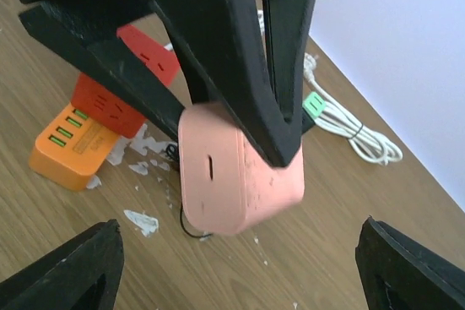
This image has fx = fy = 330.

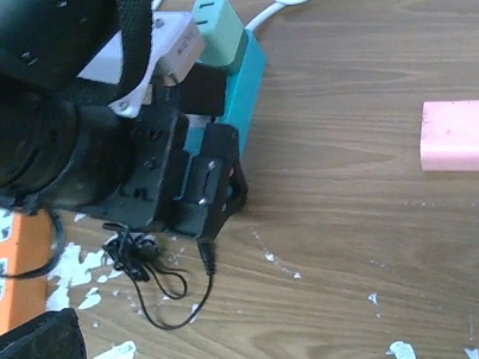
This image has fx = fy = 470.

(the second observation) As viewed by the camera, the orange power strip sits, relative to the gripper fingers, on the left.
